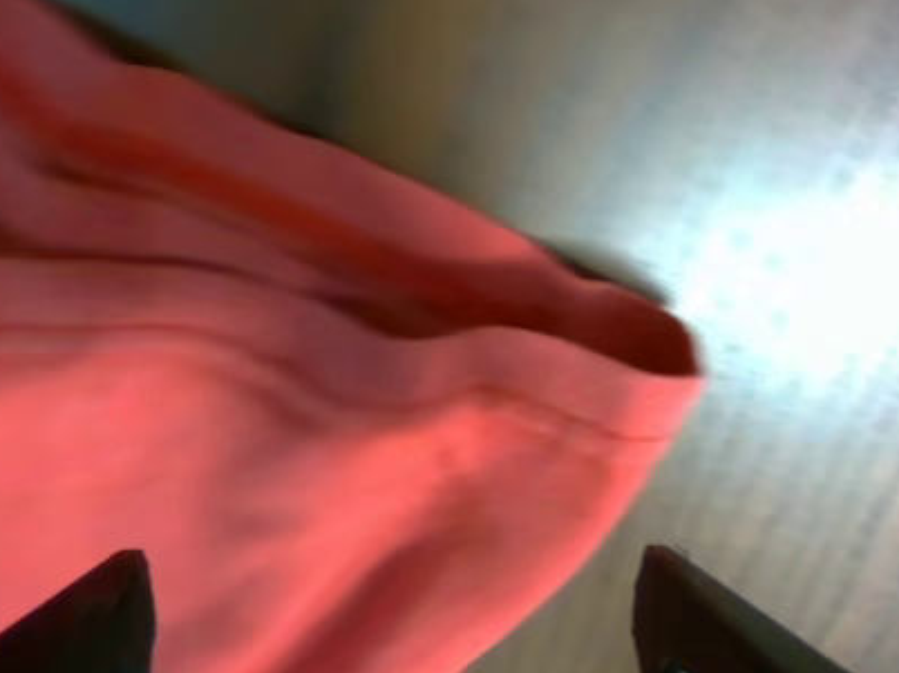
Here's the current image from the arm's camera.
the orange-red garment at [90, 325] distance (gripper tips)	8 cm.
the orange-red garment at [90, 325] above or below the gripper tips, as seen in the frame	Above.
